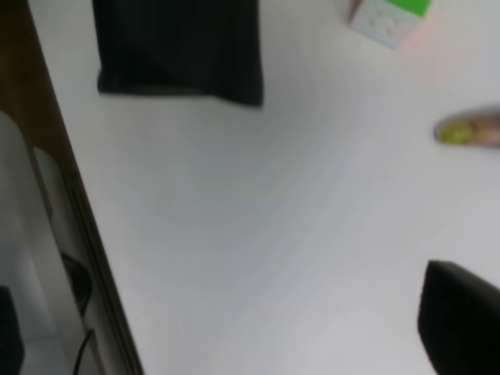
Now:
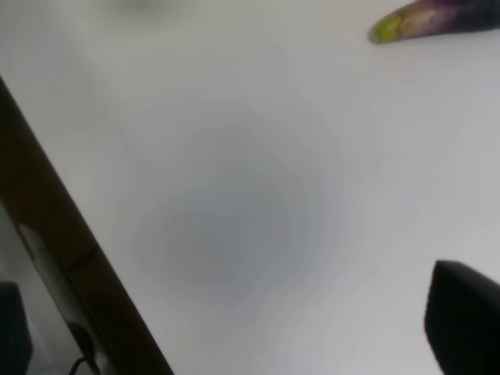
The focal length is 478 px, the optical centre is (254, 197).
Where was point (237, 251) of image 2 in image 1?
[252, 347]
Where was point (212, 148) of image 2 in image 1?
[254, 231]
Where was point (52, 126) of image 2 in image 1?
[107, 162]
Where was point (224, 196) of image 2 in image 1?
[254, 286]
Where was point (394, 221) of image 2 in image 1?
[401, 360]
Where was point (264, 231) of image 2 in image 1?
[281, 333]
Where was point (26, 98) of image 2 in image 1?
[87, 122]
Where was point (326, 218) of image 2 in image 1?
[341, 337]
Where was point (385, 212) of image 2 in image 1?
[396, 349]
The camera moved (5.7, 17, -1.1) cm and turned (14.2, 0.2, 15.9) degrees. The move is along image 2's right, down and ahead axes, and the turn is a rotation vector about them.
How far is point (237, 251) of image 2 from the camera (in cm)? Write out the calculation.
Match in image 1: (252, 347)
Lens distortion: small
Corrected for the turn = (252, 347) rotated by (-14.2, -0.2, -15.9) degrees = (314, 484)
Disparity in y = 484 - 251 = 233 px
Pixels from centre = 484 - 197 = 287 px
Depth = (focal length * move down - pixels from centre * move ahead) / disparity = (478 * 17 - 287 * (-1.1)) / 233 = (8126 - (-315.7)) / 233 = 8441.7 / 233 = 36.2 cm
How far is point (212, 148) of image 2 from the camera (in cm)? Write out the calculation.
Match in image 1: (254, 231)
Lens distortion: small
Corrected for the turn = (254, 231) rotated by (-14.2, -0.2, -15.9) degrees = (279, 352)
Disparity in y = 352 - 148 = 204 px
Pixels from centre = 352 - 197 = 155 px
Depth = (focal length * move down - pixels from centre * move ahead) / disparity = (478 * 17 - 155 * (-1.1)) / 204 = (8126 - (-170.5)) / 204 = 8296.5 / 204 = 40.7 cm
